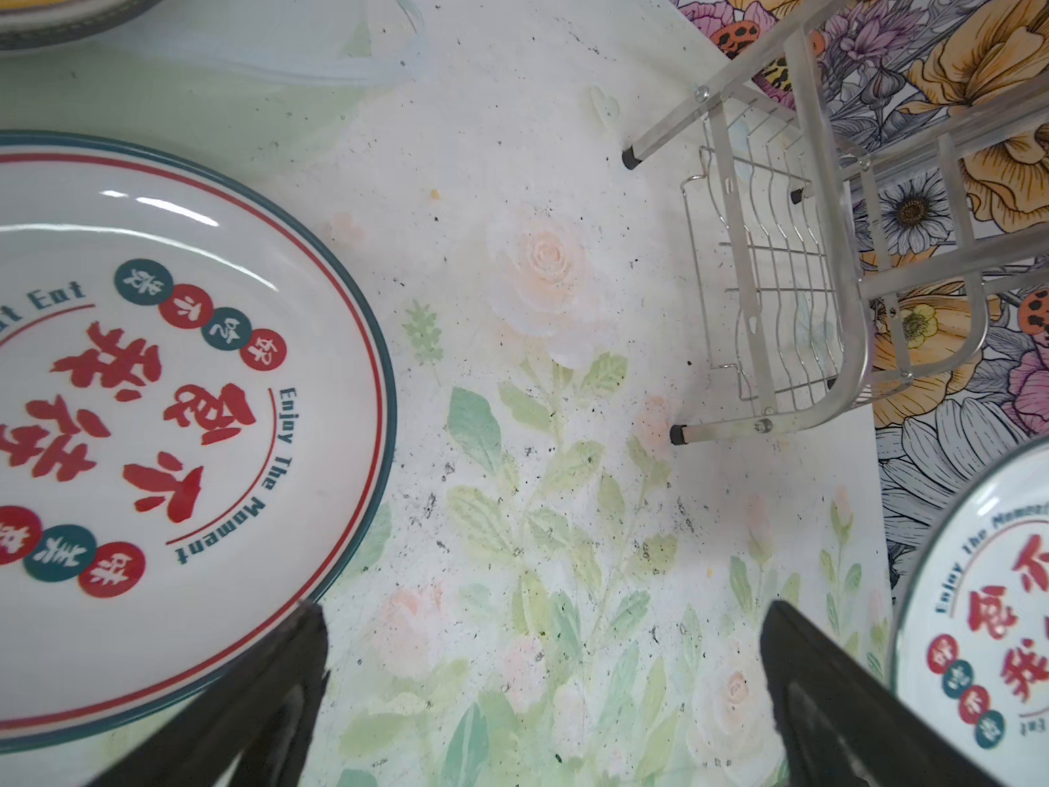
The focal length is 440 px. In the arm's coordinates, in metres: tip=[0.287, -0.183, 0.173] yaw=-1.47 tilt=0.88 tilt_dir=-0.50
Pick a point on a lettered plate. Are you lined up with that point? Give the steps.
Lettered plate: at (167, 411)
Going straight down, the gripper lands at: (360, 550)
Gap right in the image ≈ -0.082 m
Gap up in the image ≈ 0.057 m
Image right, in the arm's axes = (cos(yaw), sin(yaw)) = (cos(-1.47), sin(-1.47)) = (0.101, -0.995)
Image up, in the arm's axes = (-sin(yaw), cos(yaw)) = (0.995, 0.101)
Move = gap right × image right + gap up × image up = -0.082 × (0.101, -0.995) + 0.057 × (0.995, 0.101) = (0.048, 0.087) m
Target = tip + move = (0.287, -0.183) + (0.048, 0.087) = (0.335, -0.096) m
Distance to move = √(0.048² + 0.087²) = 0.099 m
Lined up (within 0.02 m)? 0.099 ≥ 0.02, so no
